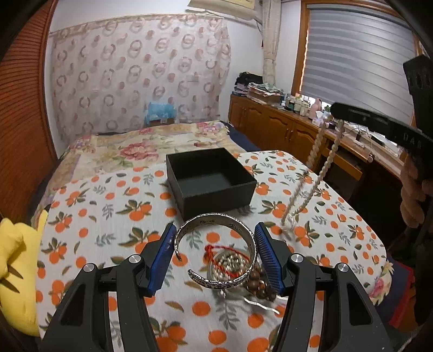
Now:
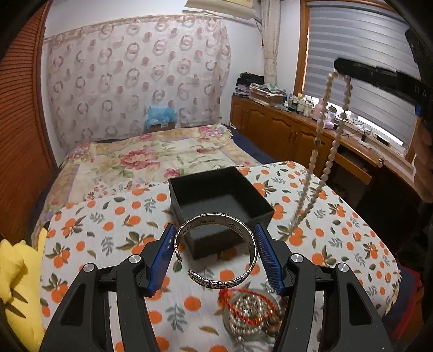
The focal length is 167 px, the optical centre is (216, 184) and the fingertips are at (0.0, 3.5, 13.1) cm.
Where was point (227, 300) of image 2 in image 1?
[212, 256]
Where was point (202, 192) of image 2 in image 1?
[196, 169]
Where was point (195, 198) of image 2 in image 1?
[190, 173]
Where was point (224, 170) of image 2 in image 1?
[215, 150]
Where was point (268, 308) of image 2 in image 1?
[249, 265]
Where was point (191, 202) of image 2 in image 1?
[186, 177]
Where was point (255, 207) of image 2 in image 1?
[239, 179]
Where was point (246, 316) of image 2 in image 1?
[228, 270]
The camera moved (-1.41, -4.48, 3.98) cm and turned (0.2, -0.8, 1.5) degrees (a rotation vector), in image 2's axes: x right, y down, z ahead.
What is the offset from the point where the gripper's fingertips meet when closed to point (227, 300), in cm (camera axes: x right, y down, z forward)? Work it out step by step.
Match in image 1: (212, 256)
Lens distortion: too large to triangulate
Depth ≈ 17.0 cm
Right of the camera ≈ 1.4 cm
Down from the camera ≈ 14.4 cm
From the fingertips = (right, down, depth) − fingertips = (1.4, 14.4, 17.0) − (0.0, 3.5, 13.1) = (1.4, 10.9, 3.9) cm
Between the fingers? no
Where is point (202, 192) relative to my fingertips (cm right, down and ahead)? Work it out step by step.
Match in image 1: (196, 169)
Lens distortion: small
Without the rotation = (196, 169) rotated by (-0.2, 0.8, -1.5) degrees = (198, 170)
Shift in y = 170 − 192 = -22 px
Pixels from centre = 170 − 184 = -14 px
Depth = (focal length × move down − pixels from centre × move ahead) ÷ shift = (167 × (-4.48) − (-14) × 3.98) ÷ (-22) = (-748.16 − (-55.72)) ÷ (-22) = -692.44 ÷ (-22) = 31.5 cm
Right of the camera = (x − centre x) × depth ÷ focal length = (202 − 216) × 31.5 ÷ 167 = -2.6 cm
Down from the camera = (y − centre y) × depth ÷ focal length = (192 − 184) × 31.5 ÷ 167 = 1.5 cm
From the fingertips = (right, down, depth) − fingertips = (-2.6, 1.5, 31.5) − (0.0, 3.5, 13.1) = (-2.6, -2.0, 18.4) cm
Between the fingers? no
